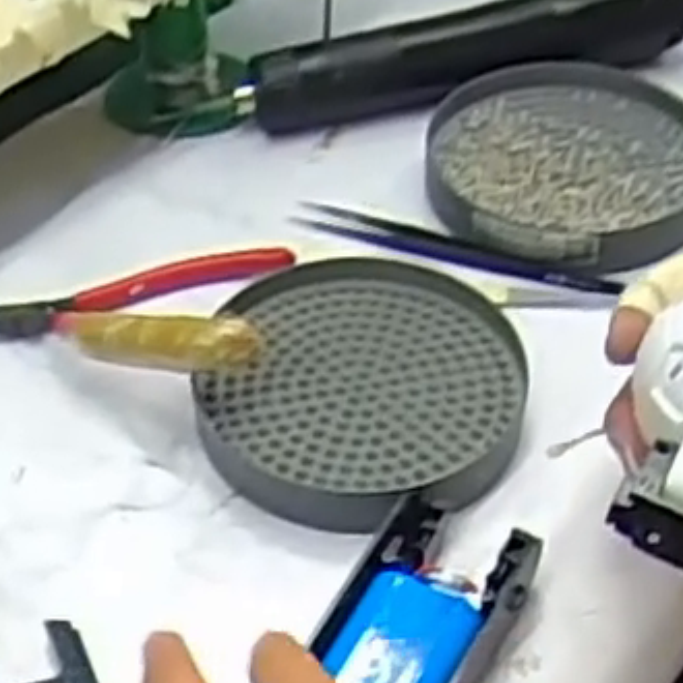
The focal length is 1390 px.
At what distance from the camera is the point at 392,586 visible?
0.41 m

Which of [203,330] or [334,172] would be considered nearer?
[203,330]

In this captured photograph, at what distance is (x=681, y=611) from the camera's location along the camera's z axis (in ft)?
1.44

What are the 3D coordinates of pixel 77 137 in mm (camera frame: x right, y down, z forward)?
(-117, -90, 620)

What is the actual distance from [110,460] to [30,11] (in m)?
0.17

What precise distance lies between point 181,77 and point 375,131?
9.0 cm

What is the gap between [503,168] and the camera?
58.3 centimetres

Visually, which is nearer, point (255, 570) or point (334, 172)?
point (255, 570)

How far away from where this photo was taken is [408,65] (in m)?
0.62

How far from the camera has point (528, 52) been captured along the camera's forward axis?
0.64 metres

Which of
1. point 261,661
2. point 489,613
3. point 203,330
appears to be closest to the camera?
point 261,661

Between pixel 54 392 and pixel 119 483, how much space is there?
5.3cm

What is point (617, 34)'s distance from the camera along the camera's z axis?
65.2 cm

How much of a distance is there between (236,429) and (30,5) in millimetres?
182

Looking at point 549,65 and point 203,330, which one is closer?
point 203,330

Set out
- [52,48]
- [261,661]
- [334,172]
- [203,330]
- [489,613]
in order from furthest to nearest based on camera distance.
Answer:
[334,172], [52,48], [203,330], [489,613], [261,661]

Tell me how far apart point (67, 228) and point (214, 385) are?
130 millimetres

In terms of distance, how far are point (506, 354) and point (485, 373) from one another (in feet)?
0.04

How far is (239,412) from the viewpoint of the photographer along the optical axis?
47.5 cm

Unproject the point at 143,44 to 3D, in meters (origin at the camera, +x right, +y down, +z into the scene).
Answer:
(-0.088, -0.131, 0.626)

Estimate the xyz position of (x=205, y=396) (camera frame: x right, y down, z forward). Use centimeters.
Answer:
(-4.7, 1.9, 47.8)

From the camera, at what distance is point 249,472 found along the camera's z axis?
456 millimetres

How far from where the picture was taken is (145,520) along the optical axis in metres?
0.46
